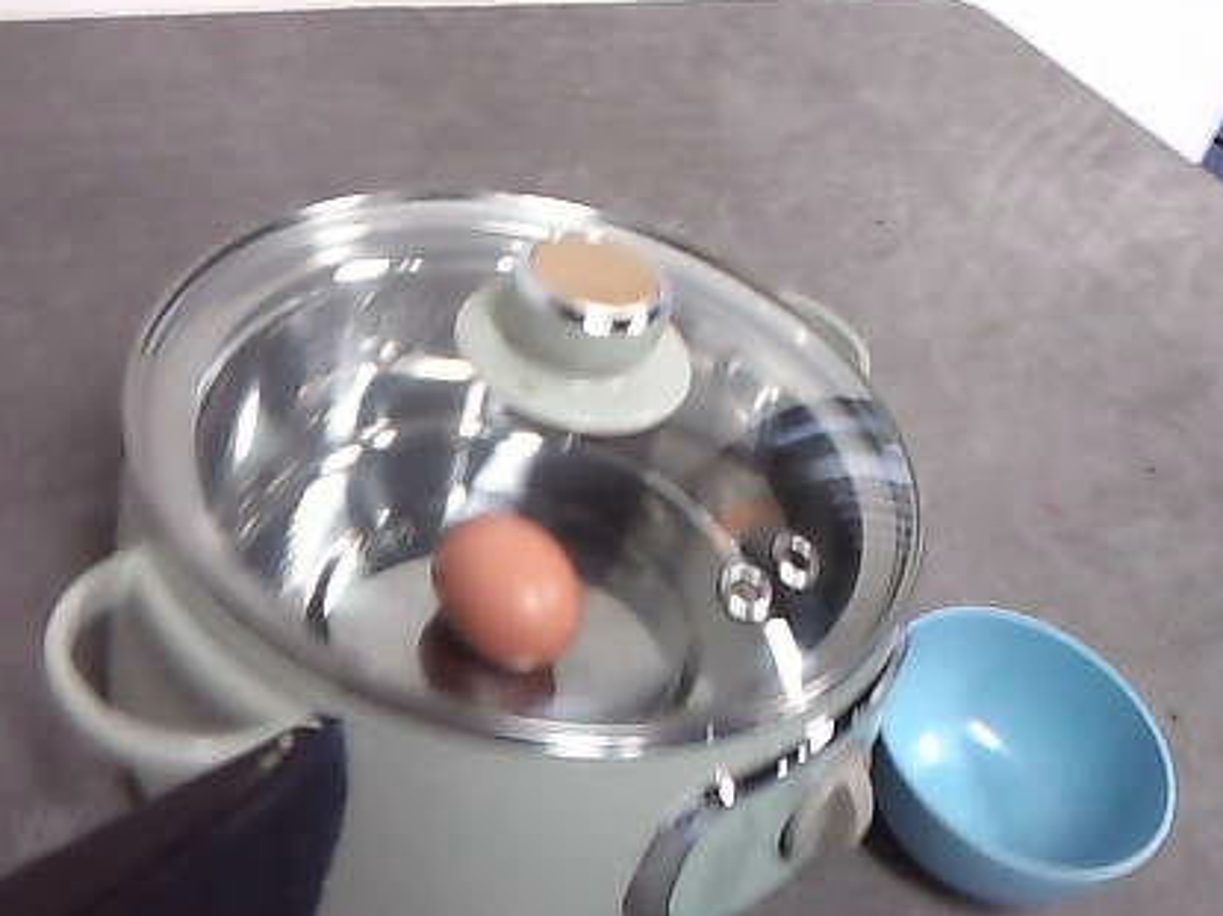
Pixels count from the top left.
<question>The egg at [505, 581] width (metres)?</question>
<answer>0.053 metres.</answer>
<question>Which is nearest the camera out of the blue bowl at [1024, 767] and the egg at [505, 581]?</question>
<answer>The egg.</answer>
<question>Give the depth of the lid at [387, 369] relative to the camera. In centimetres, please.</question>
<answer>45.9 centimetres.</answer>
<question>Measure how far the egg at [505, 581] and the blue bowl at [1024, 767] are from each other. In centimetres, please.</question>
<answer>22.4 centimetres.</answer>
